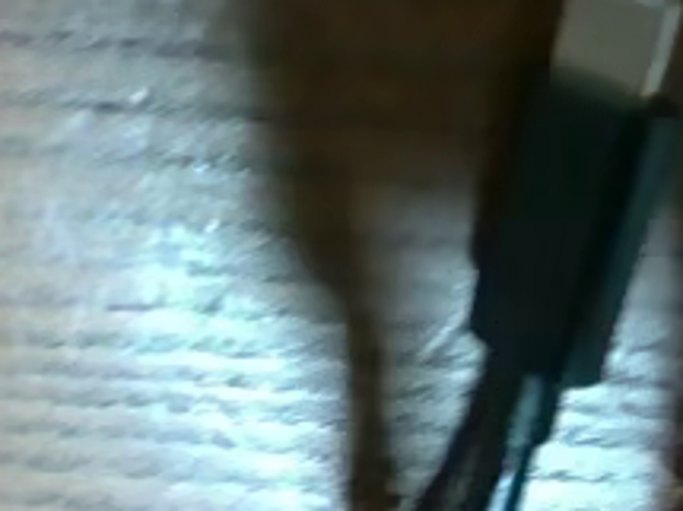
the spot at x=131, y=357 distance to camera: 9 centimetres.
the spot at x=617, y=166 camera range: 7 centimetres.
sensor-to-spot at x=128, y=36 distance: 8 centimetres.
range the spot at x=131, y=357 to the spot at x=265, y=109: 3 centimetres.
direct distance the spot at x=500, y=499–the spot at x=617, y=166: 3 centimetres.
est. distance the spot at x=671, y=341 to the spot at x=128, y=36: 5 centimetres.
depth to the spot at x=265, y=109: 8 centimetres.
